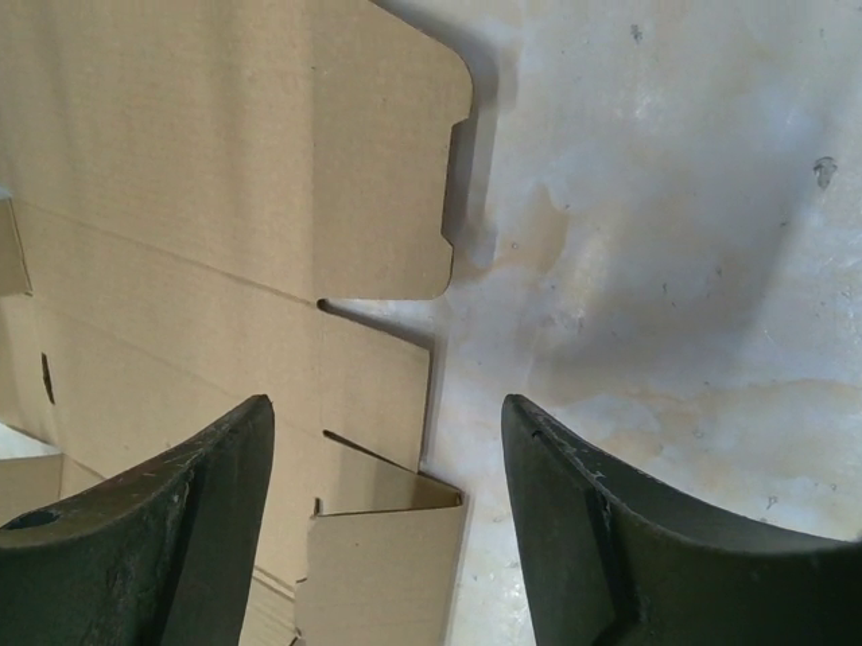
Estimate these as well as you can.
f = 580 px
How far does the cardboard at (210, 137) sit from the gripper fingertips?
a: 22.3 cm b: 10.4 cm
b
